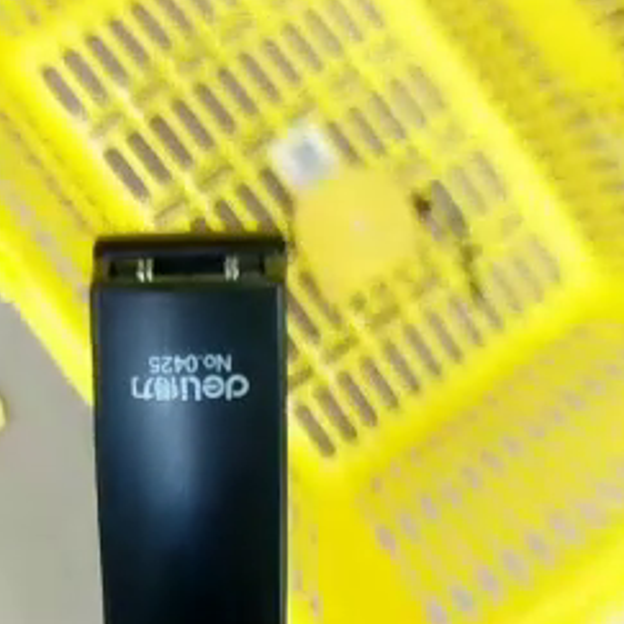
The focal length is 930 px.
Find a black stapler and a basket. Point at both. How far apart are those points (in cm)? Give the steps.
Black stapler: at (191, 553), depth: about 12.0 cm
Basket: at (594, 353), depth: about 41.7 cm
Offset across the image: about 20.6 cm
Depth offset = 41.7 - 12.0 = 29.7 cm
Distance = sqrt(offset across the image^2 + depth offset^2) = sqrt(20.6^2 + 29.7^2) = 36.1 cm
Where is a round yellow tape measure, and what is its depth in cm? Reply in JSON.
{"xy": [353, 237], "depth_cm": 43.8}
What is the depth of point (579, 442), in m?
0.373
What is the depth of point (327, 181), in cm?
43.8
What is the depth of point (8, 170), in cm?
33.3
